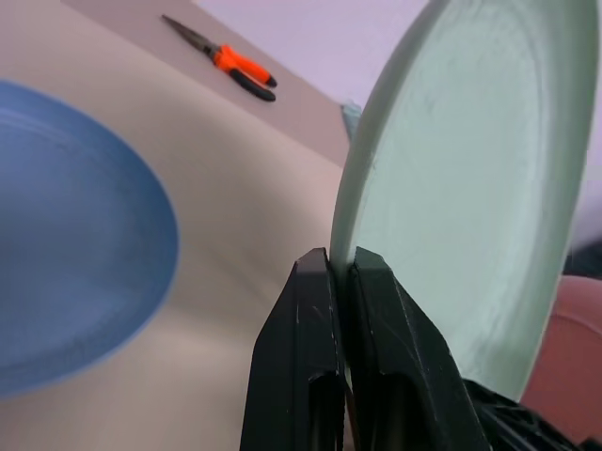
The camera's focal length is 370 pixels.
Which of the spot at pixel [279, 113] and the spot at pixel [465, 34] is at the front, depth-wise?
the spot at pixel [465, 34]
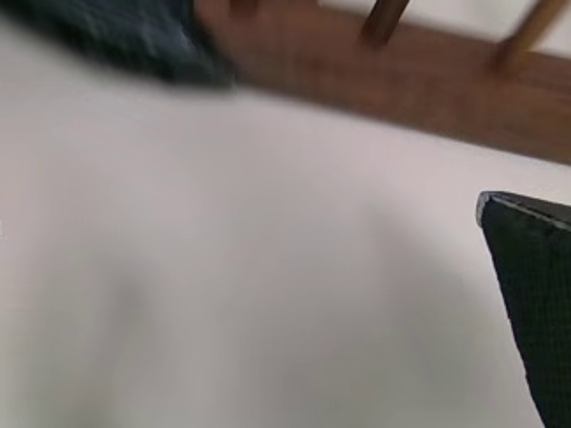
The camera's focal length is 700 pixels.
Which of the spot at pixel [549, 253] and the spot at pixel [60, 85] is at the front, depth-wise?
the spot at pixel [549, 253]
